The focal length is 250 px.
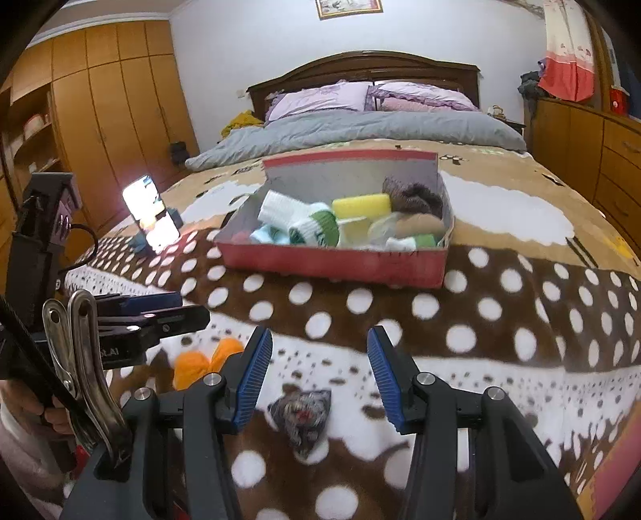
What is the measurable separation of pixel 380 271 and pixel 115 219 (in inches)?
93.80

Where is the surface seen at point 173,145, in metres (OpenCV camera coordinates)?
(-1.566, -1.311, 2.033)

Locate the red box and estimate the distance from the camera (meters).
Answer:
[337,264], 0.250 meters

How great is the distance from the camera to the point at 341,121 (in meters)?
0.98

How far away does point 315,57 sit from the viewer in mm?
1603

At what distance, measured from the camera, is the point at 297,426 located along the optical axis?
0.426 feet

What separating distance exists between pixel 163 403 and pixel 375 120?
1.11 m

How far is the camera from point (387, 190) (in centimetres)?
28.4

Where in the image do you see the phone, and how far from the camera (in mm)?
[150,208], 406 mm

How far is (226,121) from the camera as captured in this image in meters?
2.22

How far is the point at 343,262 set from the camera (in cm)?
24.5

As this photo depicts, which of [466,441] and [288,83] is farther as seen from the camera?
[288,83]

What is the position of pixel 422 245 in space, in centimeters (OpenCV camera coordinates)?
(9.4, -2.2, 21.3)

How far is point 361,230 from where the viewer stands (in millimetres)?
299

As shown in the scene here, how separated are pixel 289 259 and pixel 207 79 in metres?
2.86

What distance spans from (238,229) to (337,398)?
0.27 meters

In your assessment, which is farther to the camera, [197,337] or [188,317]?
[197,337]

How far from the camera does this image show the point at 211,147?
246.0 cm

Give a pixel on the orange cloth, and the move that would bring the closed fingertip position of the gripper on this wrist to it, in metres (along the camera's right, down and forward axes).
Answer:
[204,360], offset (-0.099, 0.041, 0.052)

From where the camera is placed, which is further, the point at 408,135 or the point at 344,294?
the point at 408,135
